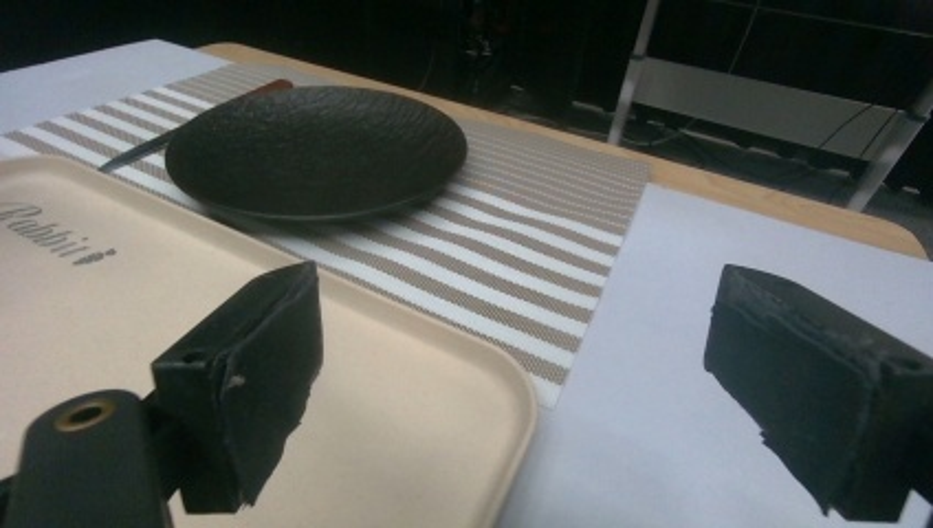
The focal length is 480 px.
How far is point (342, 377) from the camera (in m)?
0.216
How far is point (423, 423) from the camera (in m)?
0.201
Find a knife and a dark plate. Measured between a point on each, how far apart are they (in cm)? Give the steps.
Knife: pixel (152, 146), depth ~ 36.5 cm
Dark plate: pixel (322, 152), depth ~ 36.6 cm
Difference in the image plane ~ 13.1 cm
Depth difference = 36.6 - 36.5 = 0.1 cm
Total distance = sqrt(difference in the image plane**2 + depth difference**2) = sqrt(13.1**2 + 0.1**2) = 13.1 cm
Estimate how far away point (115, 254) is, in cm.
26.7
